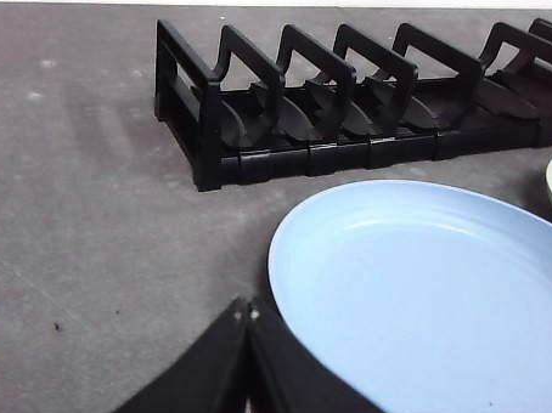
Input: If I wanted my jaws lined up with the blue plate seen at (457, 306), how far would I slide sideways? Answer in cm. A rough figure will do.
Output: right by 11
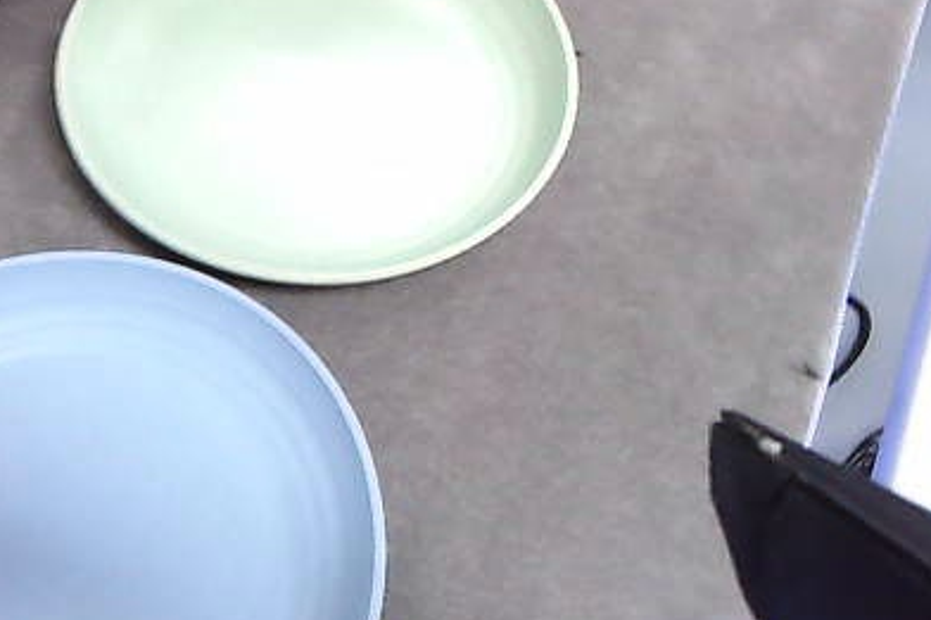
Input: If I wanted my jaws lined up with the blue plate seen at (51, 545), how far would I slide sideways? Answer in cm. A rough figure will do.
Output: left by 9
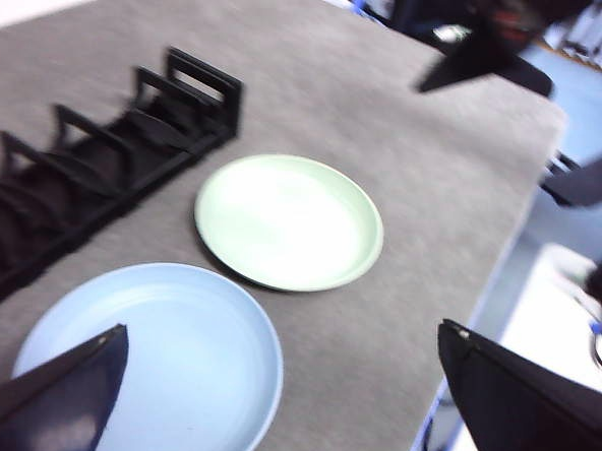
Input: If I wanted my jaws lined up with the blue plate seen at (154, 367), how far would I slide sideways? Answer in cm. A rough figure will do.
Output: left by 11
